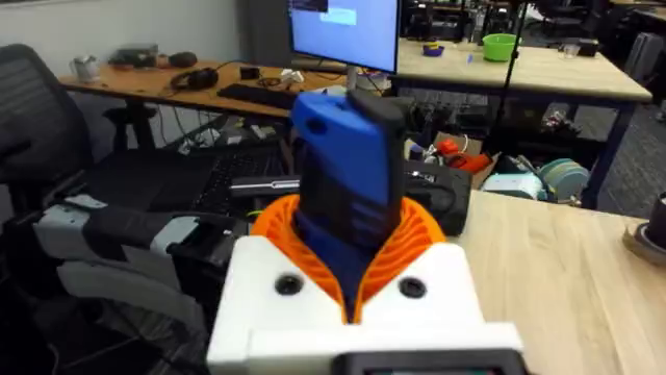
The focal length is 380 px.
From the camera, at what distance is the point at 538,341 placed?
53.1 centimetres

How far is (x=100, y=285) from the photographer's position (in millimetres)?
447

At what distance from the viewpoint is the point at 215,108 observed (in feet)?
5.407

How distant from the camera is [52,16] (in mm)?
1923

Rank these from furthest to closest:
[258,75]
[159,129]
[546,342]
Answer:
1. [159,129]
2. [258,75]
3. [546,342]

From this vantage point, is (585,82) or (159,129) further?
(159,129)

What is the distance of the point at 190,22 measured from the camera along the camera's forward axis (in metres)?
2.900

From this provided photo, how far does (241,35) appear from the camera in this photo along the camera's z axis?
11.744 feet

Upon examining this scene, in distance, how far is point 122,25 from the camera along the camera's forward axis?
7.610ft

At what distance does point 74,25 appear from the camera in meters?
2.034

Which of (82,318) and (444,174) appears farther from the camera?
(82,318)

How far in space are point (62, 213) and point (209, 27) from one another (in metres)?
3.082

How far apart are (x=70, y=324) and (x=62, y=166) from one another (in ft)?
2.245

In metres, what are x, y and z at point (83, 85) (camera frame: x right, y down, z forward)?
(-1.216, -0.461, 1.822)

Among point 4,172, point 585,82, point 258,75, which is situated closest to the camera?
point 4,172

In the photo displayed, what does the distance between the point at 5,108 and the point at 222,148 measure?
1086 mm

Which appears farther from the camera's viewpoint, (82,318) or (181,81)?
(181,81)

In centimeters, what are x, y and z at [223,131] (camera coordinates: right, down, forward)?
(-99.2, -43.6, 331.0)

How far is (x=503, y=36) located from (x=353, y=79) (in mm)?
1475

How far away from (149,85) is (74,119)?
0.368 meters

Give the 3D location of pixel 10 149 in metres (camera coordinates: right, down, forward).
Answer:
(-0.870, -0.086, 1.012)

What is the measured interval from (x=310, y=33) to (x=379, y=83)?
42.5cm

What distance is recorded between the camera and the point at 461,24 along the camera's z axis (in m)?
4.560
